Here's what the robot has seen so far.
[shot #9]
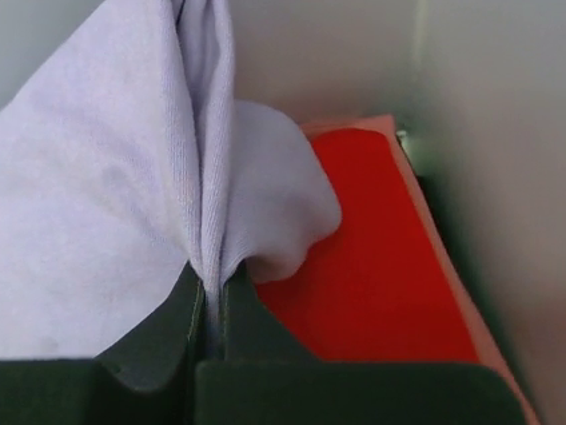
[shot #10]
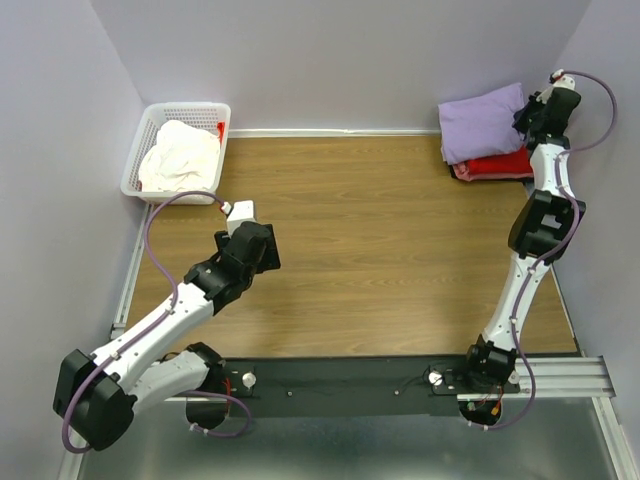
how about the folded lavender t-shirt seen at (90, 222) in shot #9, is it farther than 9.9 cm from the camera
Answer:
yes
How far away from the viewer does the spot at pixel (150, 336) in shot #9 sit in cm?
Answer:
about 8.9 cm
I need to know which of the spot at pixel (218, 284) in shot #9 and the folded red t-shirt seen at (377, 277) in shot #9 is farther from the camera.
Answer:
the folded red t-shirt seen at (377, 277) in shot #9
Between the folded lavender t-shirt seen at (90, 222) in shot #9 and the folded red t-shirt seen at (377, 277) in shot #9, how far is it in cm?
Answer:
about 12.3 cm
